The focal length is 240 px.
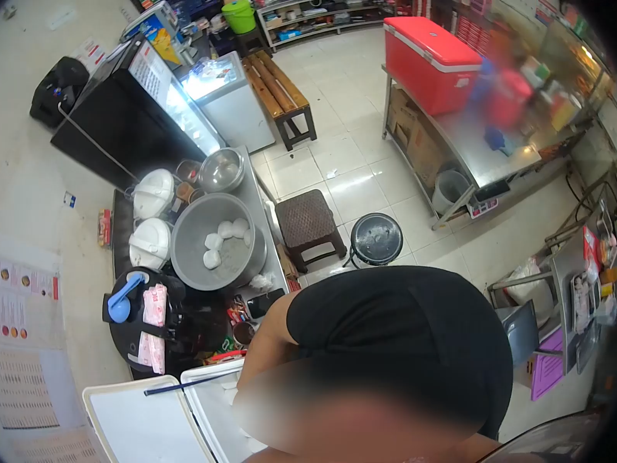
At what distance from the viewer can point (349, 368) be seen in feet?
0.549

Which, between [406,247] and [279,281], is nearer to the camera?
[279,281]

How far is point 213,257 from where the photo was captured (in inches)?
37.49

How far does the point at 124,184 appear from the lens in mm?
2071

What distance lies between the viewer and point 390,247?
1167mm

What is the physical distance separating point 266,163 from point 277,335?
5.846ft

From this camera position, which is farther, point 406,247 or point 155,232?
point 406,247

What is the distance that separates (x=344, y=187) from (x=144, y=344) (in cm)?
165.3

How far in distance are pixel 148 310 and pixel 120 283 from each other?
237mm

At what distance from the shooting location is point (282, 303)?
38.0 centimetres

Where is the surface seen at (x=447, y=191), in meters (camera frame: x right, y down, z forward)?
(1.015, -0.288, 1.500)

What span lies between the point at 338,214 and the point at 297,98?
36.71 inches

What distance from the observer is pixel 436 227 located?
147.2 centimetres

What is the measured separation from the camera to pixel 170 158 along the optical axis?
0.986 metres

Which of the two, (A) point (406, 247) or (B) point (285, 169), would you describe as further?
(B) point (285, 169)

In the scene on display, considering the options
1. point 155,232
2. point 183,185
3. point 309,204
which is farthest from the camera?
point 309,204

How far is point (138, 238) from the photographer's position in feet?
2.645

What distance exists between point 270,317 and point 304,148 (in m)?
1.777

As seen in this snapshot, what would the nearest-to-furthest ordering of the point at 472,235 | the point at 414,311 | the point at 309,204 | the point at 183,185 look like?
the point at 414,311 < the point at 183,185 < the point at 309,204 < the point at 472,235

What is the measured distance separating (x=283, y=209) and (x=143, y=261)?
77.3 cm

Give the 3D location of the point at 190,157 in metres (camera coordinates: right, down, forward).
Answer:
(-0.579, -0.375, 1.043)

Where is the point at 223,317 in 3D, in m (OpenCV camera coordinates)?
(-0.355, 0.364, 0.915)

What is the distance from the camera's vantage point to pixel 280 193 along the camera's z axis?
184.4 centimetres
